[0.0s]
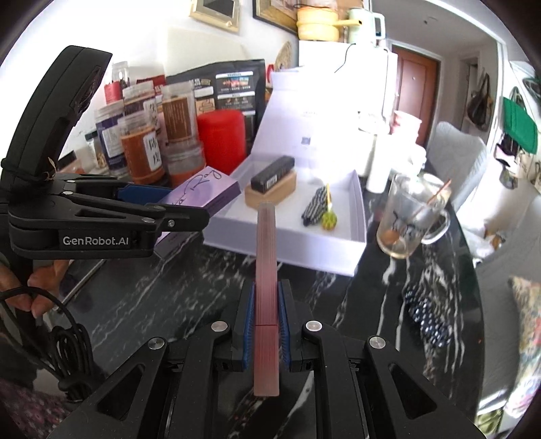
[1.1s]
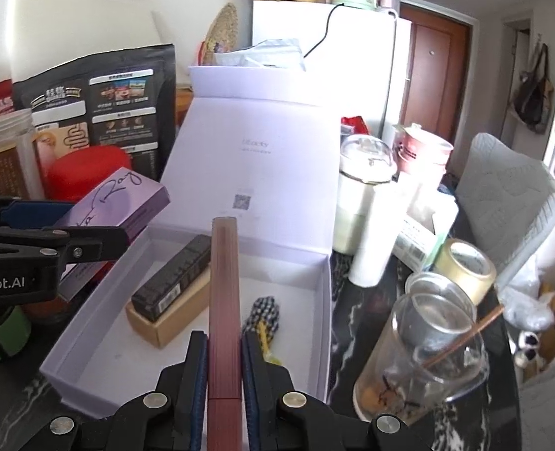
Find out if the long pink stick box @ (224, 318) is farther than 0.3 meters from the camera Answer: No.
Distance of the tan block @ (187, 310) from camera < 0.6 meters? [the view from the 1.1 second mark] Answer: Yes.
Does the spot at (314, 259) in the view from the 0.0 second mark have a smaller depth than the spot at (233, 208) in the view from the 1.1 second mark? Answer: Yes.
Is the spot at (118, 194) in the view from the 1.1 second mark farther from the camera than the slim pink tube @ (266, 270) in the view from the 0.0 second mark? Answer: Yes.
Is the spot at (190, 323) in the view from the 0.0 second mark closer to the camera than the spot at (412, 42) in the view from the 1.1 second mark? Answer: Yes.
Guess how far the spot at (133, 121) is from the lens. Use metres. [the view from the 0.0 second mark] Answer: 0.222
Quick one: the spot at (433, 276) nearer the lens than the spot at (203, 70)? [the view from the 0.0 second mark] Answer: Yes.
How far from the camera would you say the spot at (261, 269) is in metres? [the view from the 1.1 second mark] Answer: 0.363
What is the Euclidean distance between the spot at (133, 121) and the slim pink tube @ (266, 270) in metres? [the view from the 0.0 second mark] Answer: 0.280
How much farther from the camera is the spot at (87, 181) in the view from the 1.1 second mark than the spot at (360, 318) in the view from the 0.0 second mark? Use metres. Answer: 0.051
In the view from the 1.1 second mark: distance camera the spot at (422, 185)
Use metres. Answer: 0.438
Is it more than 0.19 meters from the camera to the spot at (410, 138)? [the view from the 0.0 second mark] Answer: Yes.
